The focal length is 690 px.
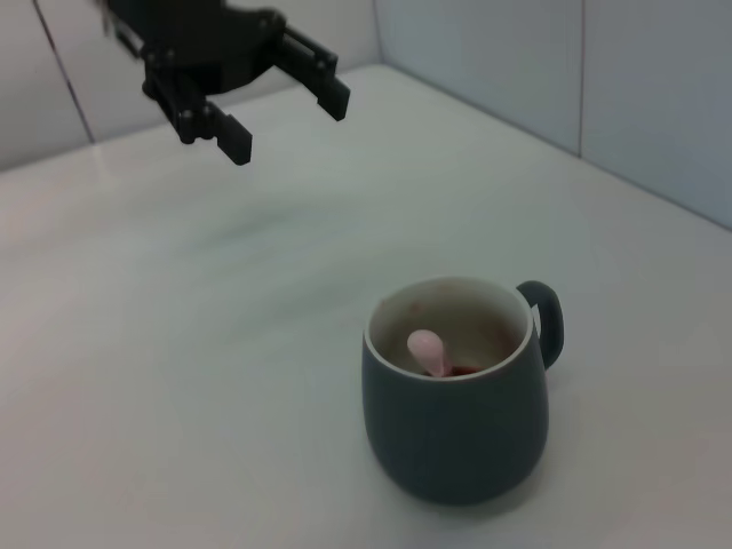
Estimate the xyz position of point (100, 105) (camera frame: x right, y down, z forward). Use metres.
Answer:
(-0.314, -0.196, 0.803)

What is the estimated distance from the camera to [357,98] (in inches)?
32.47

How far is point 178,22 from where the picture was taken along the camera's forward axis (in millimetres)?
396

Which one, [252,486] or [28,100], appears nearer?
[252,486]

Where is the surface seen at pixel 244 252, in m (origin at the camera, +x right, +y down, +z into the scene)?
(-0.107, -0.020, 0.569)

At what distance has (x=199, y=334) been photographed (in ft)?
1.590

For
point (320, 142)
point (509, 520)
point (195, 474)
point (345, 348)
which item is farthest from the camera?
point (320, 142)

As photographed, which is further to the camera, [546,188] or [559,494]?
[546,188]

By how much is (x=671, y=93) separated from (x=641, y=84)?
3.0 centimetres

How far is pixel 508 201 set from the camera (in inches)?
22.68

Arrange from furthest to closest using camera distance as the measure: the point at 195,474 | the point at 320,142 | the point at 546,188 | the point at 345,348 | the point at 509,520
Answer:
the point at 320,142 → the point at 546,188 → the point at 345,348 → the point at 195,474 → the point at 509,520

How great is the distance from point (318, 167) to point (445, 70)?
20.8cm

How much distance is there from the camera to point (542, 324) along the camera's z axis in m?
0.371

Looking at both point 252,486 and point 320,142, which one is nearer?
point 252,486

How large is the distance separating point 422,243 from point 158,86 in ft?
0.761

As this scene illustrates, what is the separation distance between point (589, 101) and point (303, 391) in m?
0.350

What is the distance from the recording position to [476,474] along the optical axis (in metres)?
0.316

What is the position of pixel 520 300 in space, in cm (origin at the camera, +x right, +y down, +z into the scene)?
(6.9, 1.1, 32.7)

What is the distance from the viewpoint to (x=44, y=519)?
1.214 ft

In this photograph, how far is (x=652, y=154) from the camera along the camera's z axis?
1.771ft

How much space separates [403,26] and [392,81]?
6.4 cm

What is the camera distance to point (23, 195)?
72.2 cm

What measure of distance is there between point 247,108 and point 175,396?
50.4 centimetres
